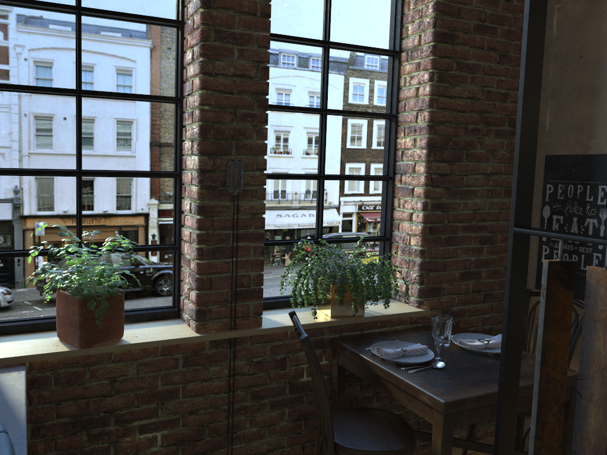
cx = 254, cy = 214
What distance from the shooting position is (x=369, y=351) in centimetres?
235

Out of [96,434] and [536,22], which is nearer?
[536,22]

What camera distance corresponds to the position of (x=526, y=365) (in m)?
2.22

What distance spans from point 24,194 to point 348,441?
168 centimetres

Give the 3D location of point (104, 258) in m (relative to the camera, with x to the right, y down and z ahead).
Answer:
(-0.67, 0.20, 2.34)

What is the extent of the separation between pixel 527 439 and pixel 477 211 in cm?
139

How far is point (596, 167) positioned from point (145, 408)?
8.17 feet

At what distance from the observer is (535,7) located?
1035 millimetres

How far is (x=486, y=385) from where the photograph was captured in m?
2.00

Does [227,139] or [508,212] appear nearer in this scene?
[227,139]

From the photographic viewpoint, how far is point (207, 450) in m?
2.31

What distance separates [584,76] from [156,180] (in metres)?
2.27

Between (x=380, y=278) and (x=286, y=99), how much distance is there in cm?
100

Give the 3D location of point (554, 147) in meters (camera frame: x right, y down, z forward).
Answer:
(1.65, -0.37, 2.87)

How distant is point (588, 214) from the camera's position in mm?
2713

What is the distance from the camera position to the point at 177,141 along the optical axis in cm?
242

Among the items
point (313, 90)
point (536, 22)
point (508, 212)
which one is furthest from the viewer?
point (508, 212)

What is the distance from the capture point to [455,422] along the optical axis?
189cm

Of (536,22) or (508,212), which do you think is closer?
(536,22)

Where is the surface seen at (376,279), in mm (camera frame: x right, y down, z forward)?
(640, 343, 2717)

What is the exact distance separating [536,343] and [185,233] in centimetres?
214

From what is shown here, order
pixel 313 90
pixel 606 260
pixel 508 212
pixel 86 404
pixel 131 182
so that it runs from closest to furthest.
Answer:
pixel 606 260, pixel 86 404, pixel 131 182, pixel 313 90, pixel 508 212

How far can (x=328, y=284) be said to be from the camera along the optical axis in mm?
2465
